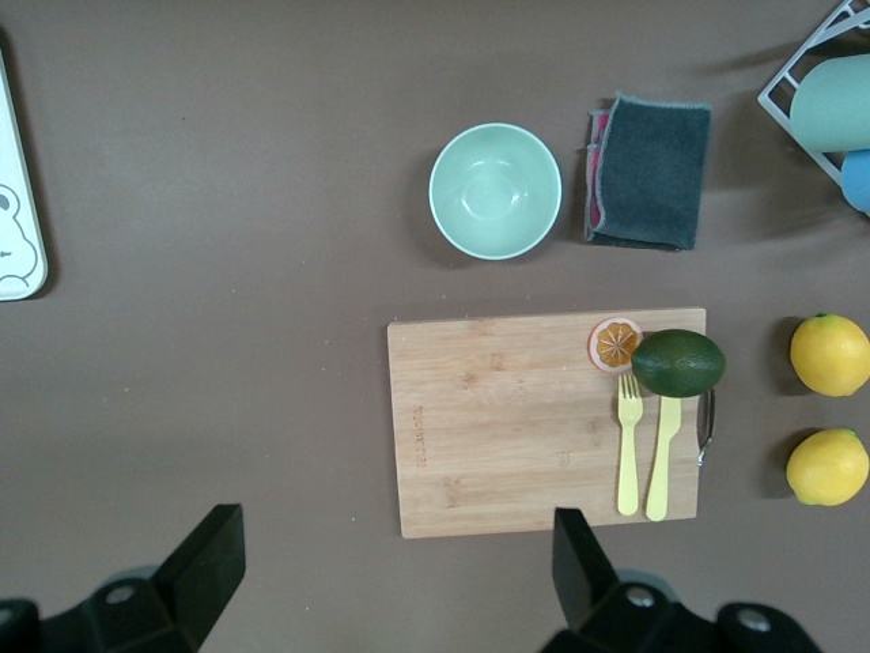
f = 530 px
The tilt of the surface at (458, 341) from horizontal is 1°.
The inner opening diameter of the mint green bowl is 11.0 cm.
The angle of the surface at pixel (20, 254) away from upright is 88°.
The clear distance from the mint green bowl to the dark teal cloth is 3.2 cm.
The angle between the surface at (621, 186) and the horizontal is 17°.
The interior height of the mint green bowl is 3.8 cm.
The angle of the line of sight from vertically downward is 10°.
